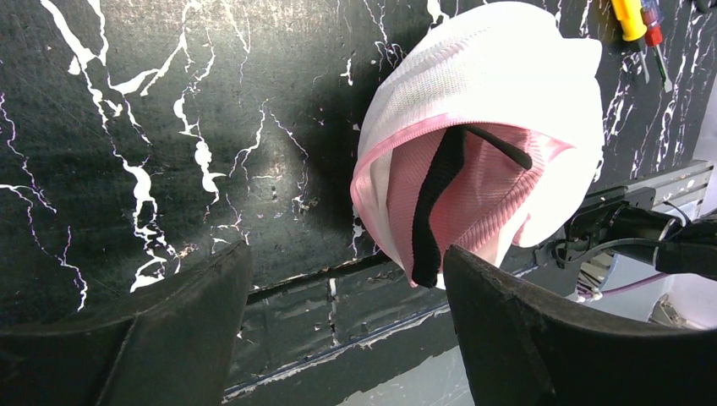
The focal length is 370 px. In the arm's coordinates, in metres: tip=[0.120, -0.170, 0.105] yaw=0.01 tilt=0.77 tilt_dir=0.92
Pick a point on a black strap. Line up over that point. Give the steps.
Black strap: pixel (449, 158)
Where the gripper would land: (270, 197)
Gap right in the image: about 0.056 m
Gap up in the image: about 0.033 m
Image right, in the arm's axes = (cos(yaw), sin(yaw)) = (cos(0.01), sin(0.01)) = (1.000, 0.010)
Image up, in the arm's axes = (-sin(yaw), cos(yaw)) = (-0.010, 1.000)
Move = gap right * image right + gap up * image up = 0.056 * (1.000, 0.010) + 0.033 * (-0.010, 1.000) = (0.056, 0.034) m
Target = tip + move = (0.120, -0.170) + (0.056, 0.034) = (0.176, -0.136) m
Length of the move = sqrt(0.056^2 + 0.034^2) = 0.066 m
Already lined up (within 0.02 m)? 0.066 >= 0.02, so no
